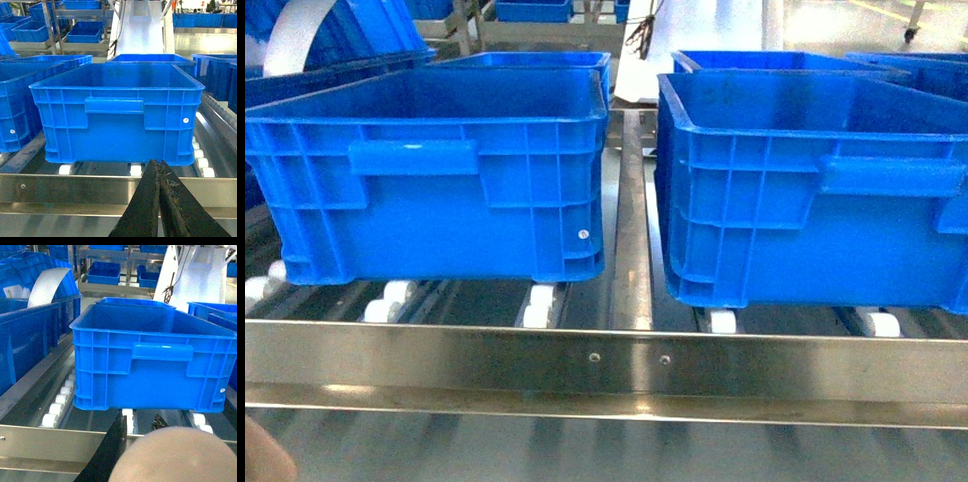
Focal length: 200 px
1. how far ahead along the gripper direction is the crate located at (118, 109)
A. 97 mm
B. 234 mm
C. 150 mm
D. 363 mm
B. 234 mm
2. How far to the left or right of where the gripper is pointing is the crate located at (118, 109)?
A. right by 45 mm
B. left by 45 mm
B. left by 45 mm
